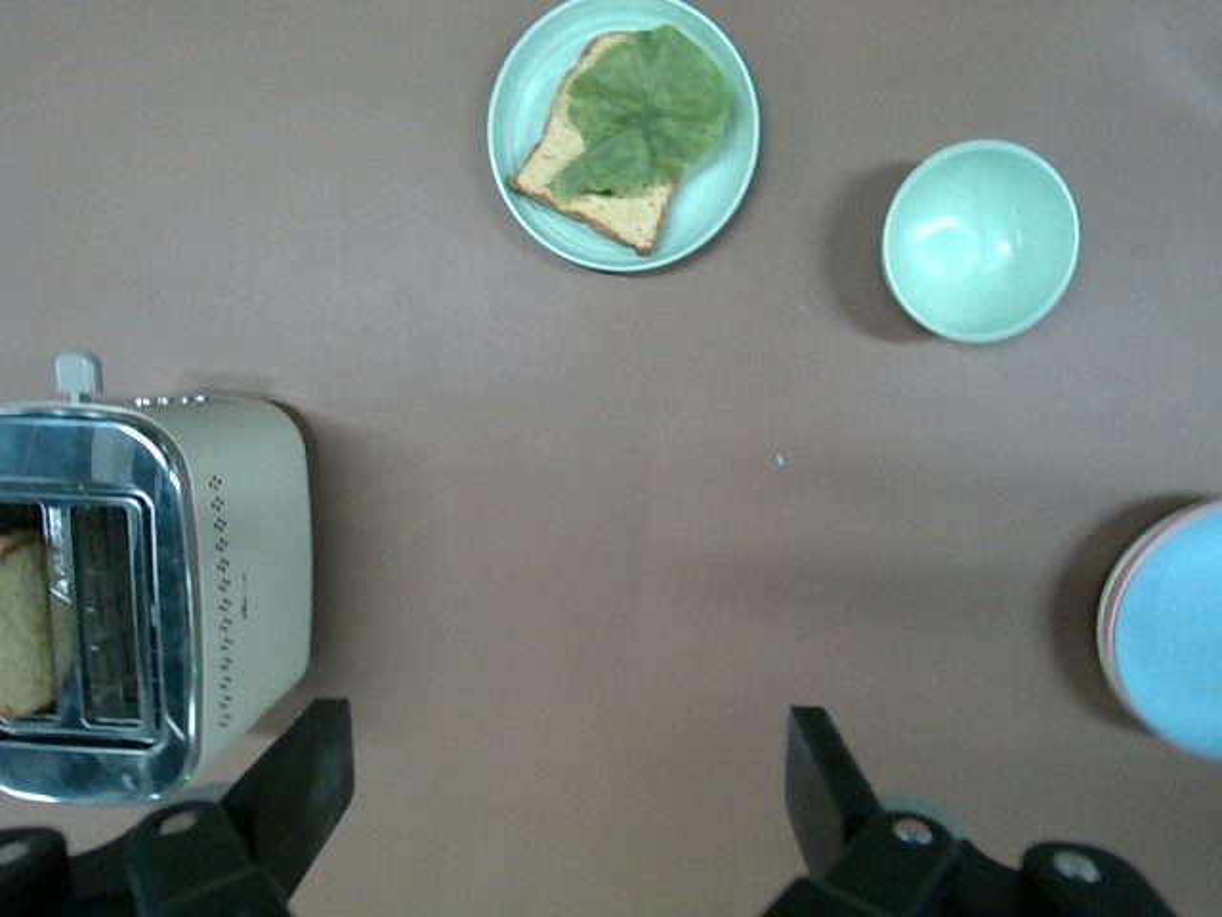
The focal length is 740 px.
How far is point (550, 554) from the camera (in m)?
0.607
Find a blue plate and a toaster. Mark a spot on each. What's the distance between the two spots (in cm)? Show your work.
Blue plate: at (1180, 642), depth: about 57.6 cm
Toaster: at (245, 574), depth: about 49.7 cm
Difference in the image plane: about 69.7 cm
Depth difference = 57.6 - 49.7 = 7.9 cm
Total distance = sqrt(difference in the image plane^2 + depth difference^2) = sqrt(69.7^2 + 7.9^2) = 70.1 cm
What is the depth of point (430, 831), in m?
0.642
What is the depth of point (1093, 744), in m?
0.611
